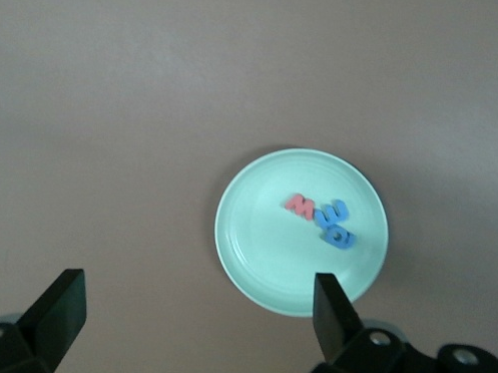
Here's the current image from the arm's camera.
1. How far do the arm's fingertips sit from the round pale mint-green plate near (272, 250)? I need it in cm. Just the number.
32.9
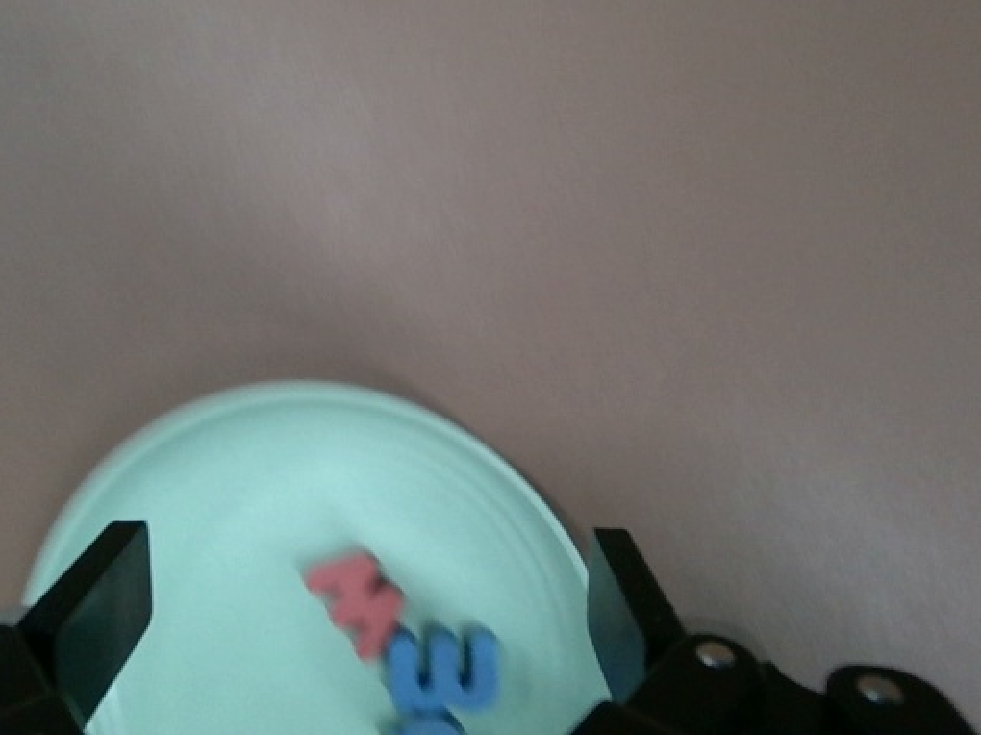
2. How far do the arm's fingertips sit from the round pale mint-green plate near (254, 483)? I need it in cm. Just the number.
11.0
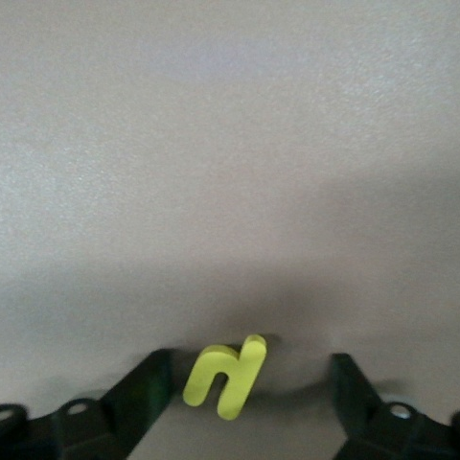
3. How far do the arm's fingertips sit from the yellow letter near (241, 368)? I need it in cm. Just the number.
3.1
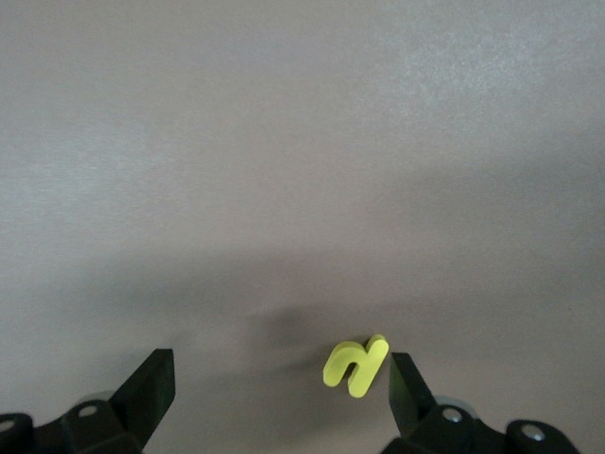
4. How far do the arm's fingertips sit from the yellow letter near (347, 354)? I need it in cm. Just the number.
3.4
